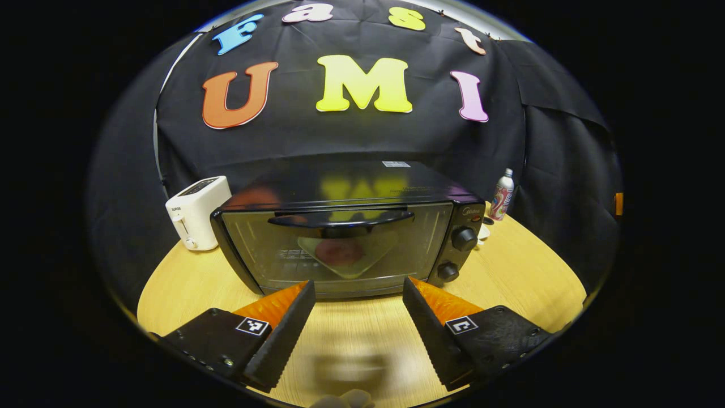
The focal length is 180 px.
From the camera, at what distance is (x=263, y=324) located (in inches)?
2.59

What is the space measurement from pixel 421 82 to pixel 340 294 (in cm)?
79.9

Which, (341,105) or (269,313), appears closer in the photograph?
(269,313)

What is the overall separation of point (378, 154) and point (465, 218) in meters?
0.479

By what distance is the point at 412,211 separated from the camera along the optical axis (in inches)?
7.11

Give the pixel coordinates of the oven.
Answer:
(346, 238)

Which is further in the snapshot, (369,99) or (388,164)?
(369,99)

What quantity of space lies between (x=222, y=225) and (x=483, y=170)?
0.940 meters

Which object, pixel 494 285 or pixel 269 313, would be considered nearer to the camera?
pixel 269 313

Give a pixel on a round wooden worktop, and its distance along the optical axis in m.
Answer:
(510, 266), 0.289 m

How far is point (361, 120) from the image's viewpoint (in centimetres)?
55.1

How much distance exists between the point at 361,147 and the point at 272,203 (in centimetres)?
48.3

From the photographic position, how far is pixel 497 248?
13.94 inches

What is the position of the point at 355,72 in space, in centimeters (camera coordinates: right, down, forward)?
(-1.8, -54.4, 47.0)

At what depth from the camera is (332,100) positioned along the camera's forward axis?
1.659ft

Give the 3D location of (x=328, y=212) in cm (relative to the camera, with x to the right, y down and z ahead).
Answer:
(-3.1, 0.4, 16.9)

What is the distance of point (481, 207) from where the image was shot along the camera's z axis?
0.610 ft

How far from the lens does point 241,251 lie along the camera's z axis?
18.7 cm

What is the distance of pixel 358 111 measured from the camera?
53.8 cm
